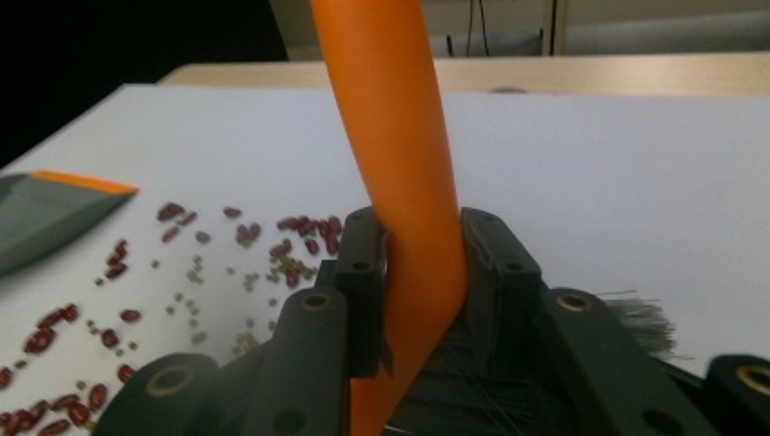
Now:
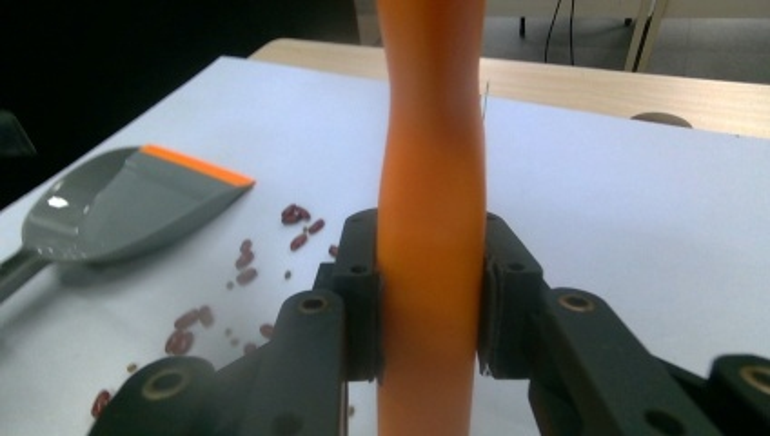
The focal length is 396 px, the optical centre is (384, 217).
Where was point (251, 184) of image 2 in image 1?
[133, 191]
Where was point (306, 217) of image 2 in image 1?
[180, 211]
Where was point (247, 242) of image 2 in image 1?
[122, 241]
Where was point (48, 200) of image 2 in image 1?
out of view
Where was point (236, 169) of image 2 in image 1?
[122, 181]
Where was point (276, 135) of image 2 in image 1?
[165, 146]
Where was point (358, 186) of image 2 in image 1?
[233, 178]
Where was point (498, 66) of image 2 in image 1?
hidden
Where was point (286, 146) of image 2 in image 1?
[172, 154]
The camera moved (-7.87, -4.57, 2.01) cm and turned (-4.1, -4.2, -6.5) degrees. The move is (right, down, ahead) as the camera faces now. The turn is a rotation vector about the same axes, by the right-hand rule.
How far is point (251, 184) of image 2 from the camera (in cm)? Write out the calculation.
In image 1: (133, 191)
Lens distortion: small
Without the rotation = (133, 191) rotated by (4.1, 4.2, 6.5) degrees = (176, 138)
Parallax in x = 176 − 251 = -75 px
Pixels from centre = 176 − 384 = -208 px
Depth = (focal length × move right − pixels from centre × move ahead) / parallax = (396 × (-7.87) − (-208) × 2.01) / (-75) = (-3116.52 − (-418.08)) / (-75) = -2698.44 / (-75) = 36.0 cm
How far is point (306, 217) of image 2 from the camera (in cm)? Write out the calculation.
In image 1: (180, 211)
Lens distortion: small
Without the rotation = (180, 211) rotated by (4.1, 4.2, 6.5) degrees = (218, 162)
Parallax in x = 218 − 306 = -88 px
Pixels from centre = 218 − 384 = -166 px
Depth = (focal length × move right − pixels from centre × move ahead) / parallax = (396 × (-7.87) − (-166) × 2.01) / (-88) = (-3116.52 − (-333.66)) / (-88) = -2782.86 / (-88) = 31.6 cm
